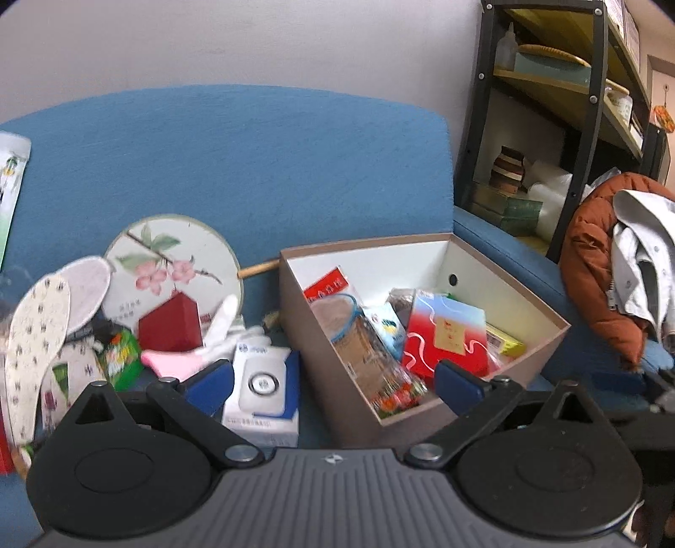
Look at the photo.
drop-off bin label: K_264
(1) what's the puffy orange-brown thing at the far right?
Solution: a padded jacket
(2) i need the depth for pixel column 504, row 342
Solution: 14.0in.
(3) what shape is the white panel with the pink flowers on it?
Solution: round
(4) Tell me which of the open brown cardboard box at pixel column 329, row 379 and the round flowered fan at pixel column 168, row 261 is more distant from the lens.
Solution: The round flowered fan.
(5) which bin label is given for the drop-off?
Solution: K_264
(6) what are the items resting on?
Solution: They are on a blue upholstered sofa.
